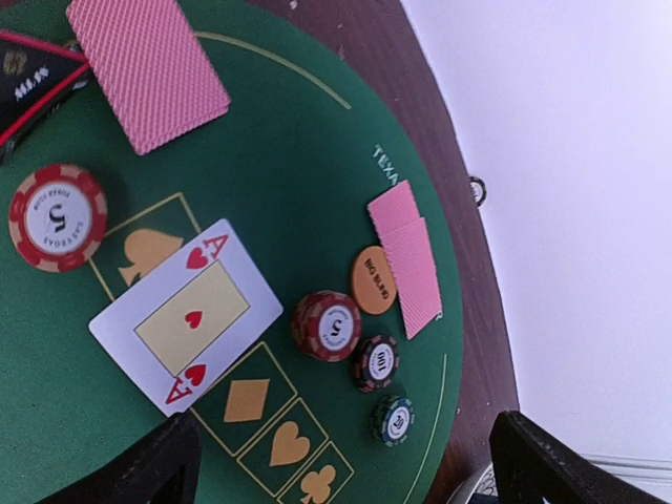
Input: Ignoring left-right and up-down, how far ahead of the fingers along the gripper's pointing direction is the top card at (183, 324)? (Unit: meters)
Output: 0.07 meters
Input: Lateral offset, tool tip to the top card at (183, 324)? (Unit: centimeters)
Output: 8 centimeters left
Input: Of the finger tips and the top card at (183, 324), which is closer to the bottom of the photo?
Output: the finger tips
